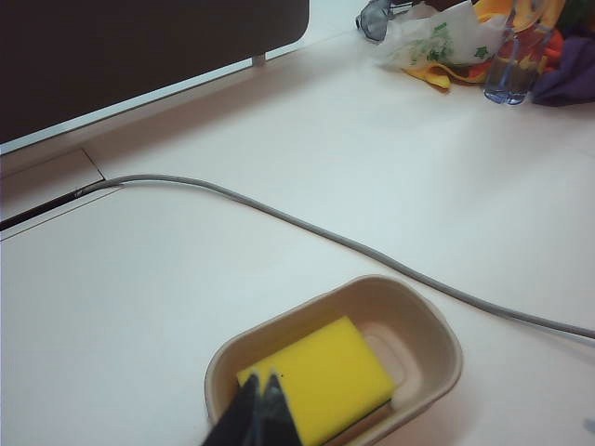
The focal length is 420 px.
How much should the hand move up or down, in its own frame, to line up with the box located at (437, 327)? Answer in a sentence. The TCP, moving up or down in the gripper frame to center on the box located at (437, 327), needs to go 5.4 cm down.
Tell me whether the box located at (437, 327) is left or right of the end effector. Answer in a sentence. From the hand's current position, the box located at (437, 327) is to the right.
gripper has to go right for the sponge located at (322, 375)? Yes
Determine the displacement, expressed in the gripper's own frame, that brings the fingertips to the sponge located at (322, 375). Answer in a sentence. In the tool frame, the offset from the fingertips to the sponge located at (322, 375) is 2.9 cm right, 7.6 cm down and 8.1 cm forward.
